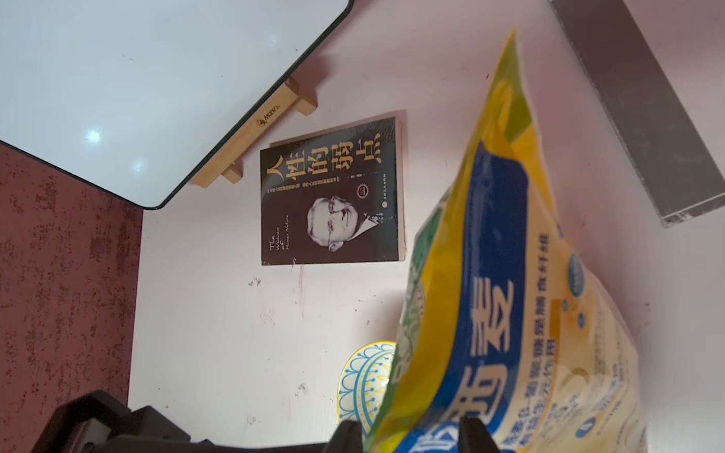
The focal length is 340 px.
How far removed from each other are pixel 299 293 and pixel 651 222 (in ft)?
1.246

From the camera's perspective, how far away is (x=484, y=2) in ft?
1.117

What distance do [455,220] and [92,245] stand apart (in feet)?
2.551

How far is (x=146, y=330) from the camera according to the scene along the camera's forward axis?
2.150 feet

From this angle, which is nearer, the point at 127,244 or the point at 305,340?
the point at 305,340

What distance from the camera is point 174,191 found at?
0.528 m

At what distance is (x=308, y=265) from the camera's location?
1.459 ft

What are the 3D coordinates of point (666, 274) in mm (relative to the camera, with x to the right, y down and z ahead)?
(238, 35, 240)

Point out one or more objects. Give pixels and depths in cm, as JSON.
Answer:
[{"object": "whiteboard", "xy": [146, 45], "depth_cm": 38.9}]

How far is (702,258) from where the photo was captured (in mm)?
228

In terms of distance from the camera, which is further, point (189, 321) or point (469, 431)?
point (189, 321)

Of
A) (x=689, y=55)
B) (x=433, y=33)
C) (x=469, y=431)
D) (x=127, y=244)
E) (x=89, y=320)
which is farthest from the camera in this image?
(x=127, y=244)

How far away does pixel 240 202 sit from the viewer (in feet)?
1.735

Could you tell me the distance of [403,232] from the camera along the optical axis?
0.368 metres

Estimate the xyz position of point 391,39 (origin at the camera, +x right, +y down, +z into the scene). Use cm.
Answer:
(3.6, -19.7, 39.9)

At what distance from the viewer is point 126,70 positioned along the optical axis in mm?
406

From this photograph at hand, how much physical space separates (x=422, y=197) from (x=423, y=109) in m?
0.089

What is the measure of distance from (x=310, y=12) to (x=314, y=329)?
0.330 m
